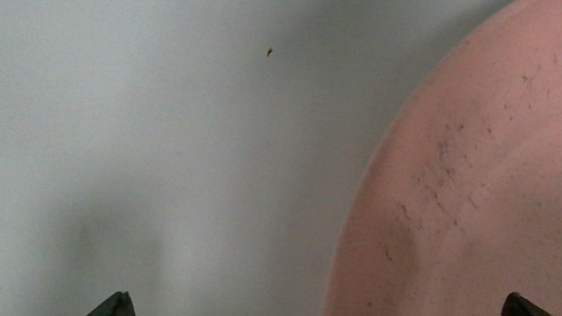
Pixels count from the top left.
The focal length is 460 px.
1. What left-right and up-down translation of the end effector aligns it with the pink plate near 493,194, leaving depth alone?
right by 5.4 cm; up by 0.8 cm
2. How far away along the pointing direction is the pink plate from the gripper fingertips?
around 3.1 cm
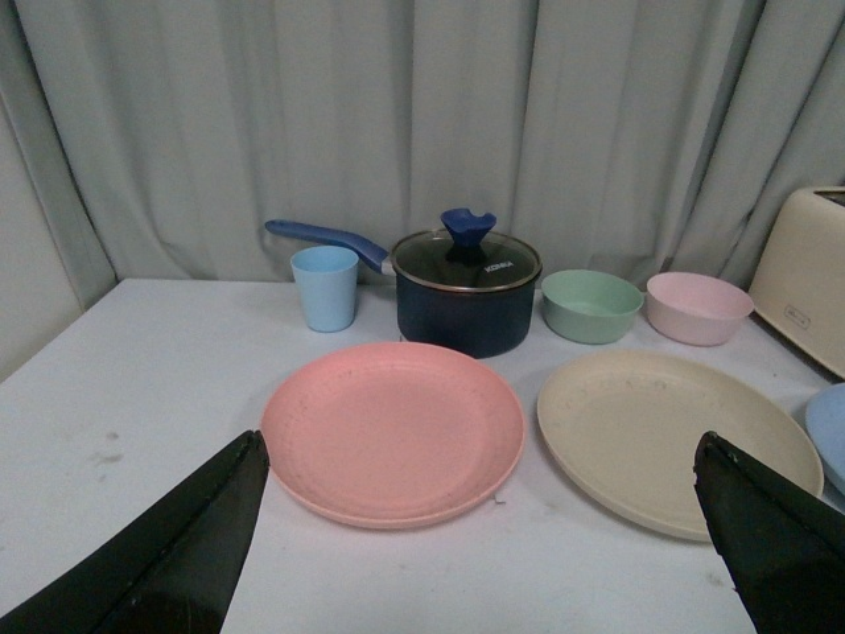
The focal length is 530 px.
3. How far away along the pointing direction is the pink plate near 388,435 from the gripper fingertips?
around 27.8 cm
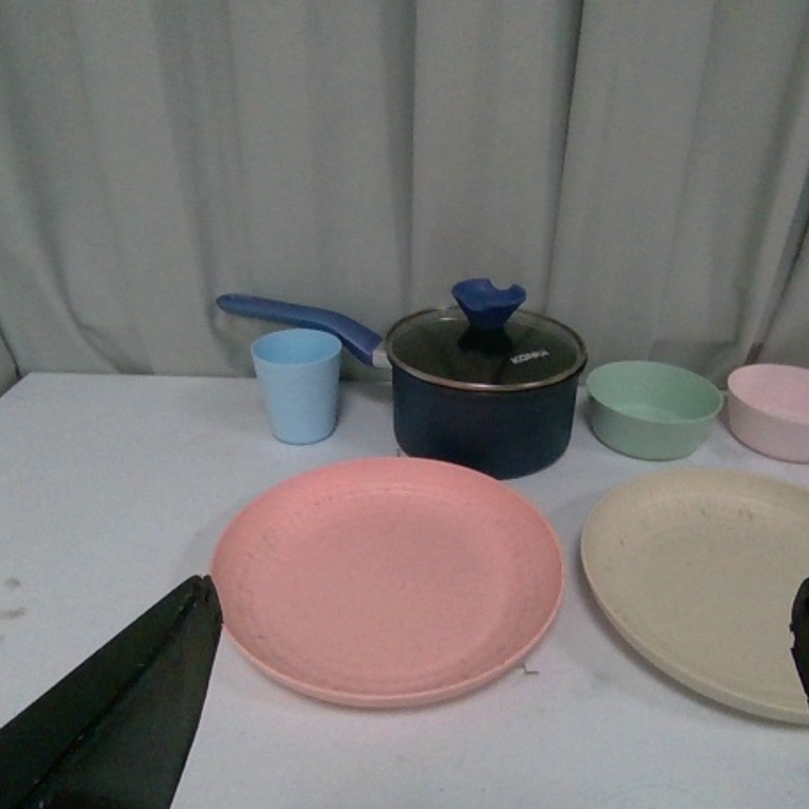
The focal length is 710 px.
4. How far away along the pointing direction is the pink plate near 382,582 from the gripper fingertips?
around 27.8 cm
